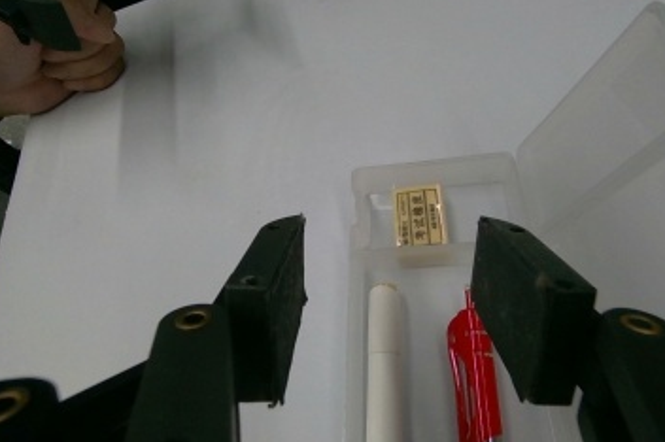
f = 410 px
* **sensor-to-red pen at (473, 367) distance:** 14.6 centimetres.
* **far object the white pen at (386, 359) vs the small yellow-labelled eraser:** The small yellow-labelled eraser.
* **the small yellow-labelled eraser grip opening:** 2.0 centimetres.
